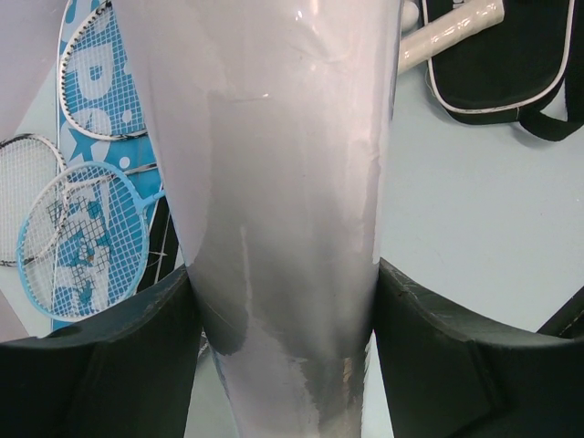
Question: Would the spot at (x=463, y=298) be farther from the viewpoint than the spot at (x=84, y=195)? Return a boolean.
Answer: False

Question: what is distance of the spot at (x=46, y=271) to the camera
Answer: 503 mm or so.

Question: Is the spot at (x=384, y=173) located more distant from the camera compared to the spot at (x=270, y=339)? Return a boolean.
Answer: True

Question: Compare the spot at (x=270, y=248) with the spot at (x=302, y=422): which one is closer to the camera?
Answer: Closer: the spot at (x=270, y=248)

